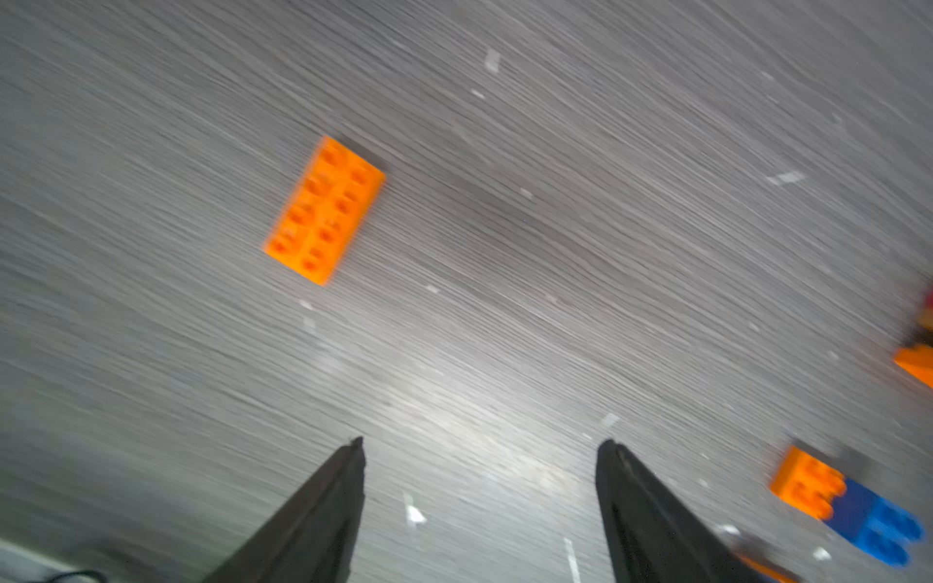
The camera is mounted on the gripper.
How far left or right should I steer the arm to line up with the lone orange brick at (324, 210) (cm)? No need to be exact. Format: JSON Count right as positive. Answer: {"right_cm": -7}
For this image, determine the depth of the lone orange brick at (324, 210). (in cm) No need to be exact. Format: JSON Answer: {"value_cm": 16}
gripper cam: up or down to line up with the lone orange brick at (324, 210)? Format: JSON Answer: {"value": "up"}
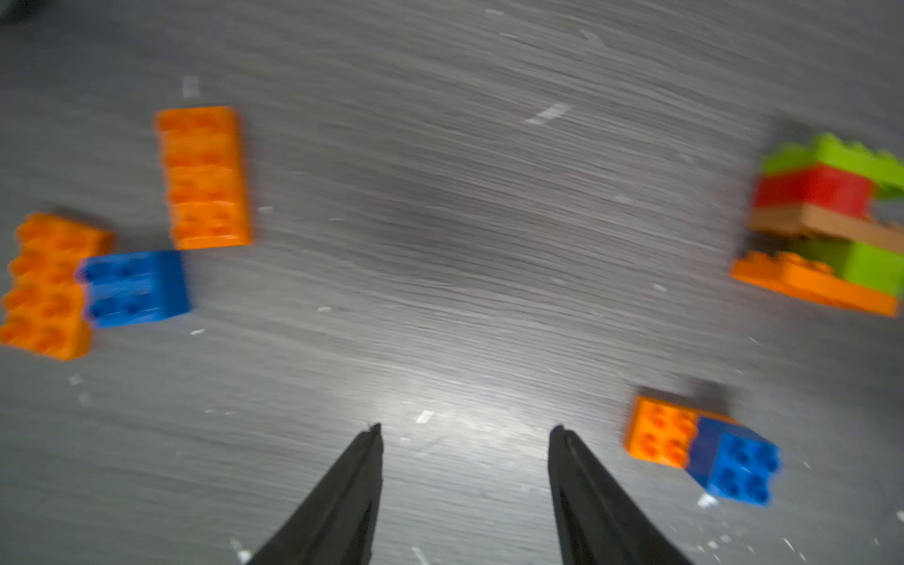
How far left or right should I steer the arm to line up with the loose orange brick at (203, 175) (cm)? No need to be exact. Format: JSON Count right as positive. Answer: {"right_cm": -13}
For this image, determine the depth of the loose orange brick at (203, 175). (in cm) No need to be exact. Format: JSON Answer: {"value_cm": 15}
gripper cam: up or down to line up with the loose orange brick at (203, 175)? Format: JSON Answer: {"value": "up"}
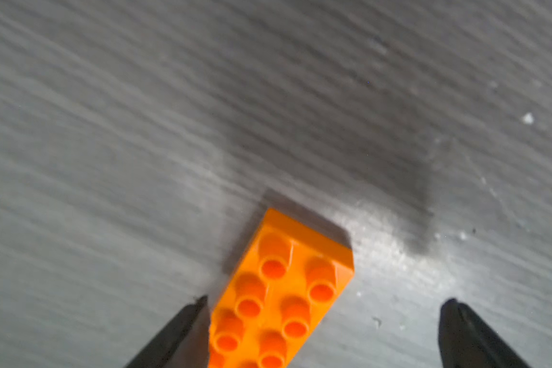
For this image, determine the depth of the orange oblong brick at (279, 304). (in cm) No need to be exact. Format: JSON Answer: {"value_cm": 10}
